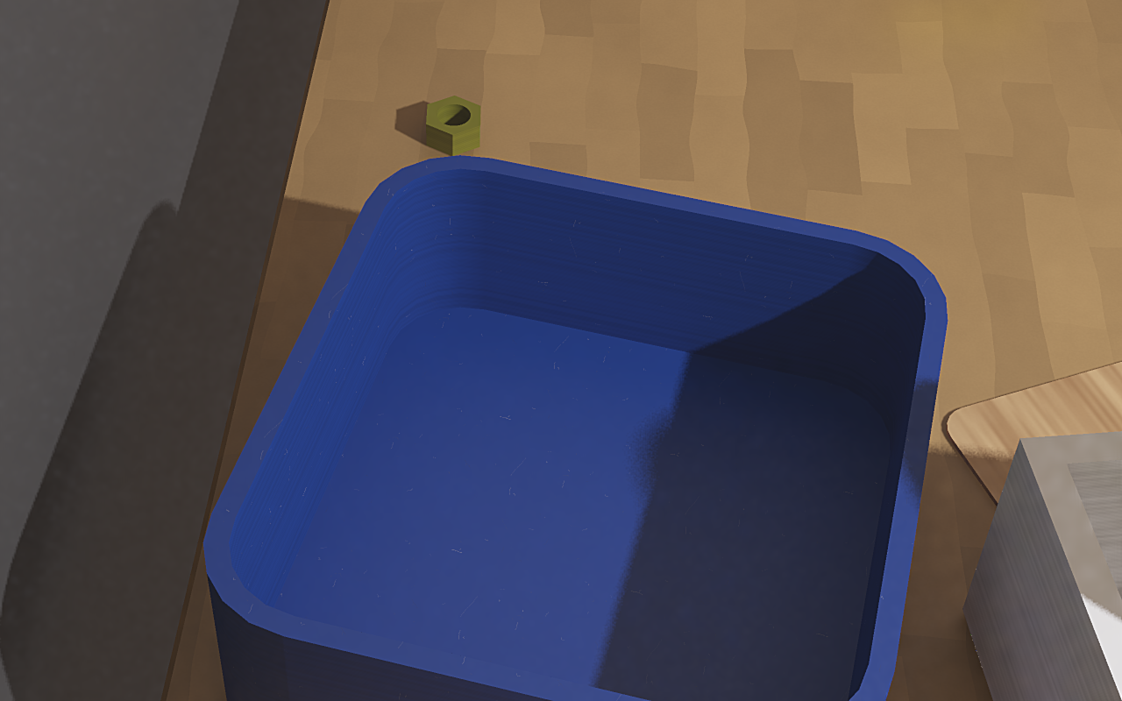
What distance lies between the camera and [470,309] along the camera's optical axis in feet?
2.000

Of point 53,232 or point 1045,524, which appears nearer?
point 1045,524

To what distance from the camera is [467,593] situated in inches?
20.89

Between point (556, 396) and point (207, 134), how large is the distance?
0.757ft

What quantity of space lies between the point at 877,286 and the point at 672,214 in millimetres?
65

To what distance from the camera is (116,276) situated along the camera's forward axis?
608 mm

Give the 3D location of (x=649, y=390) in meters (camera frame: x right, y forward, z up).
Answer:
(0.028, 0.588, -0.013)

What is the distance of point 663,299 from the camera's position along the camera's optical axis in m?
0.586

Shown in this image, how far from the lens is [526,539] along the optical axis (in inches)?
21.46

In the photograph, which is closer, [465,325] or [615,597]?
[615,597]

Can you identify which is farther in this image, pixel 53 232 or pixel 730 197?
pixel 730 197

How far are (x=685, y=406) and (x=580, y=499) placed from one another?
5.1 centimetres

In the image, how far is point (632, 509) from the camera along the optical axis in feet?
1.819

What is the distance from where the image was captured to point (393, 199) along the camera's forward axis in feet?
1.830

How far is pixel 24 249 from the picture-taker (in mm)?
505

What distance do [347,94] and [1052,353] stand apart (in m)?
0.270

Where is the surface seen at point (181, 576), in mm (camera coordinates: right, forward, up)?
(-152, 746, -90)

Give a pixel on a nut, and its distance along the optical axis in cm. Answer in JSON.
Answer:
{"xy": [453, 125], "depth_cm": 67.8}
